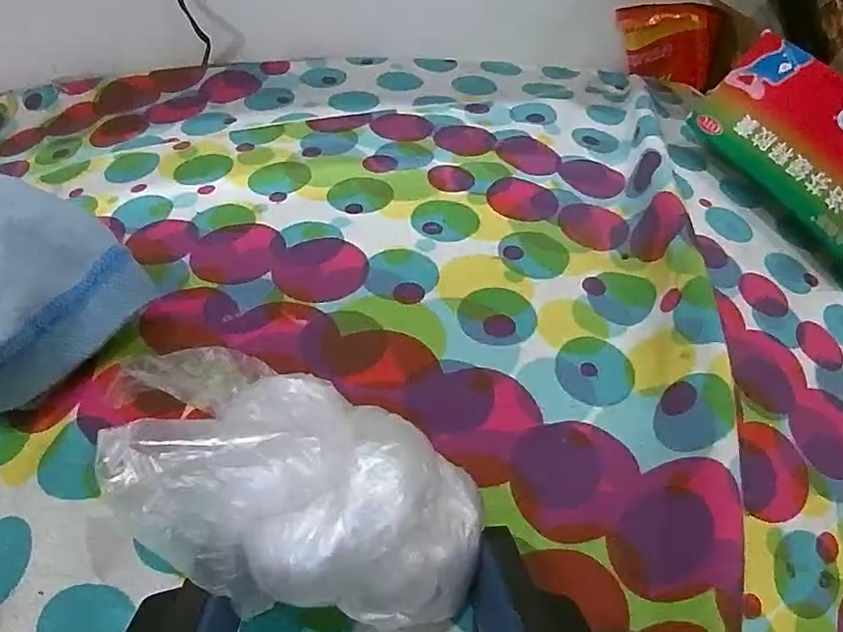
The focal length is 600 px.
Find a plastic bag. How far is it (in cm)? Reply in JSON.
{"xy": [307, 500], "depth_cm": 9.7}
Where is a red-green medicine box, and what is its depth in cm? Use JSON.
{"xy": [835, 155], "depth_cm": 17.6}
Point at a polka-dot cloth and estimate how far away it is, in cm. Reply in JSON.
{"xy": [764, 468], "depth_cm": 13.7}
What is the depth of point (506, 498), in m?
0.14
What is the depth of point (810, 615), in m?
0.11
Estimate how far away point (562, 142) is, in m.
0.24
